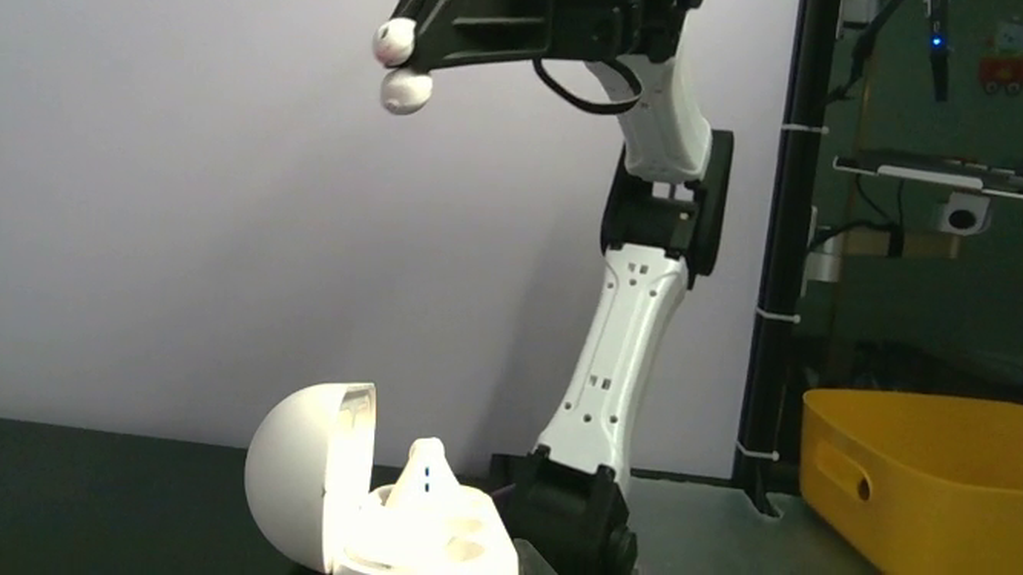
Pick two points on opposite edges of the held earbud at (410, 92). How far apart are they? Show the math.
Real size ≈ 1.6 cm
Endpoints: (381, 92), (431, 92)
Size in the image = 431 − 381 = 50 px
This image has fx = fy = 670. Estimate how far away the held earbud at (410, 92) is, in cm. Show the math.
Distance from the camera = focal length × real size / size in the image = 670 × 1.6 / 50 = 21.4 cm
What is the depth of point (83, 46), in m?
0.775
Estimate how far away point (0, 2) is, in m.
0.780
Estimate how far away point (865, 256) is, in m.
0.741
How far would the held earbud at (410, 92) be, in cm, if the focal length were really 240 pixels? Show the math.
Distance from the camera = focal length × real size / size in the image = 240 × 1.6 / 50 = 7.7 cm
